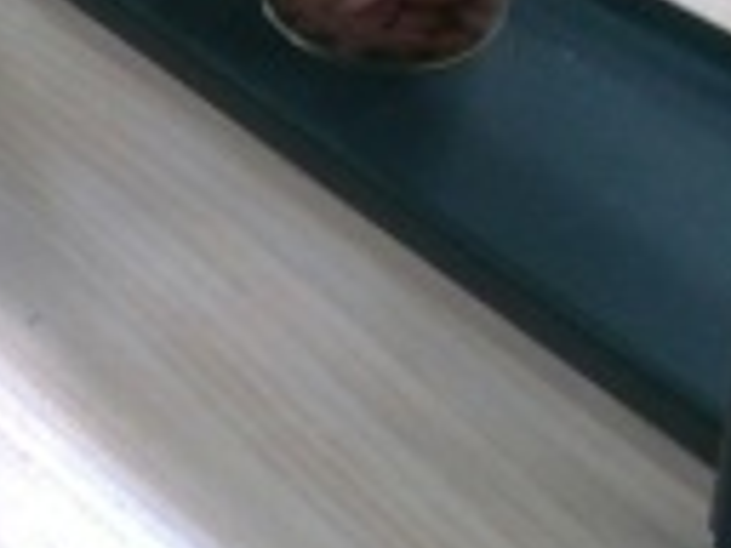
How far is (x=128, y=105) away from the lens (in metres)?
0.305

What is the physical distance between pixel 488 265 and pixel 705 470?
0.058m

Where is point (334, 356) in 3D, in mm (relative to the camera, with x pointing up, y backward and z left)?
(-17, -264, 8)

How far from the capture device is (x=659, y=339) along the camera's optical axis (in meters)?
0.268

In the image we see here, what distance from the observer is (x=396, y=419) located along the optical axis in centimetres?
25.6

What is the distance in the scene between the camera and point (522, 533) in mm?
244

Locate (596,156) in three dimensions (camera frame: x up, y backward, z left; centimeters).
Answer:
(2.7, -30.1, -5.2)

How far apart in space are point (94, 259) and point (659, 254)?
12.3 centimetres

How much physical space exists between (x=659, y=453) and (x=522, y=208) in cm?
6.2

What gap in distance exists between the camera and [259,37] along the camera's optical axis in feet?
1.013

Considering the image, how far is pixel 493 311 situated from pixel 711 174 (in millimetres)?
65

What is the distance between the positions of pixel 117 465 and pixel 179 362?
28mm

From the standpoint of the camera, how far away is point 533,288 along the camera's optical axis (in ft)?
0.878

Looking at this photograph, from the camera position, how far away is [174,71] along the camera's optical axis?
0.311 metres

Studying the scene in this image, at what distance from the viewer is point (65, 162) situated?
29.0 cm

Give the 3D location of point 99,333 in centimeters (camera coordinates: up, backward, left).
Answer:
(-1.3, -26.0, 5.7)

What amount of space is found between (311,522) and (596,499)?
56mm

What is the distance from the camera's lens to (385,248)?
285 mm
